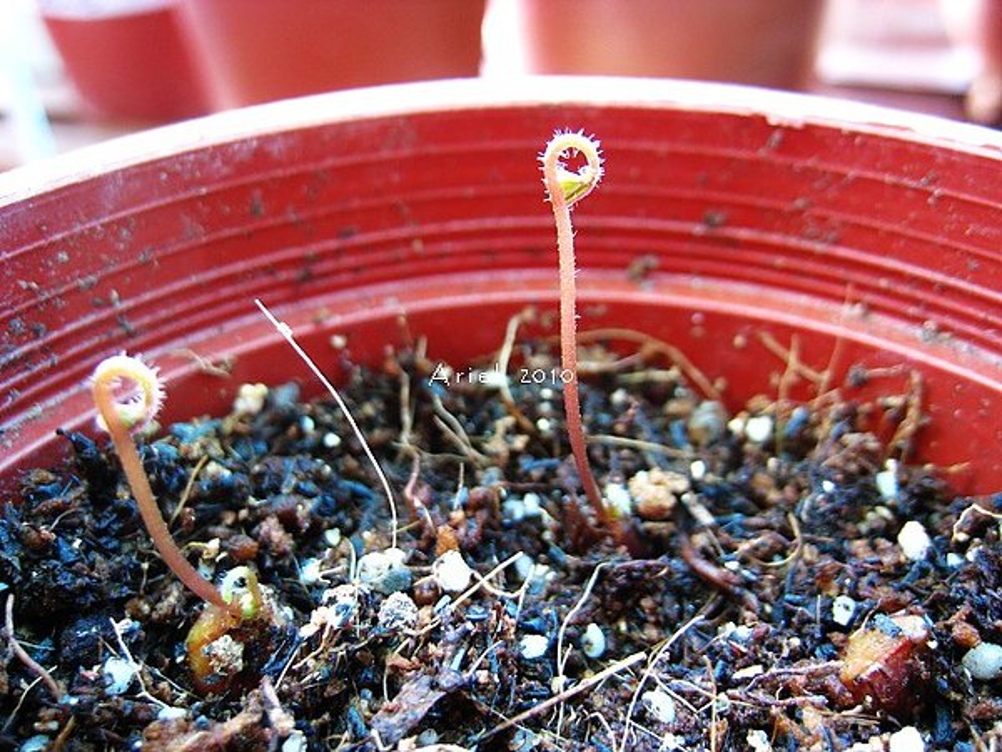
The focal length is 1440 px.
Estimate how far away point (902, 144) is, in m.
0.172
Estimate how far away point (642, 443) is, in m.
0.184
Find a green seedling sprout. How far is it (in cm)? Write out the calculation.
Position in the image: (568, 293)
Edges: (565, 132), (598, 520)
Apparent size = sqrt((598 - 565)^2 + (520 - 132)^2) = 389 px
Actual size: about 4.0 cm
Depth = focal length * actual size / apparent size = 1440 * 4.0 / 389 = 14.8 cm
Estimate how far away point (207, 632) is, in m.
0.154
